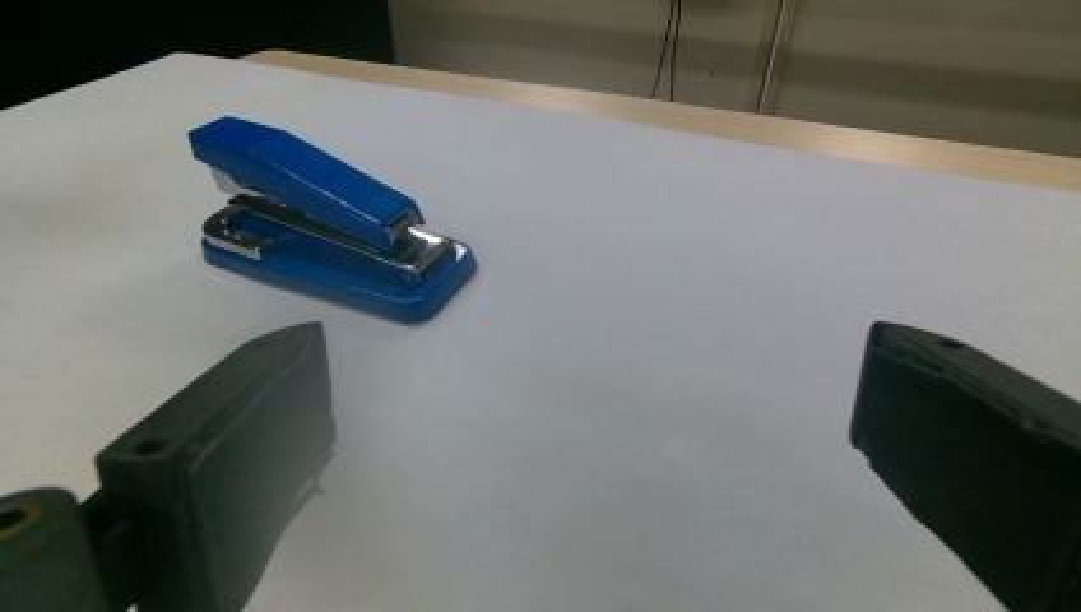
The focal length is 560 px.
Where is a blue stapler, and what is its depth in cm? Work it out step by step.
Location: (317, 233)
Opposite edges: (302, 291), (344, 165)
Size in the image = sqrt((344 - 302)**2 + (291 - 165)**2) = 133 px
Real size ~ 5.7 cm
Depth = focal length * real size / size in the image = 560 * 5.7 / 133 = 24.0 cm
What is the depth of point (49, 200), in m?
0.323
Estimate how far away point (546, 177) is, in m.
0.317
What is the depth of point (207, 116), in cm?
41.5
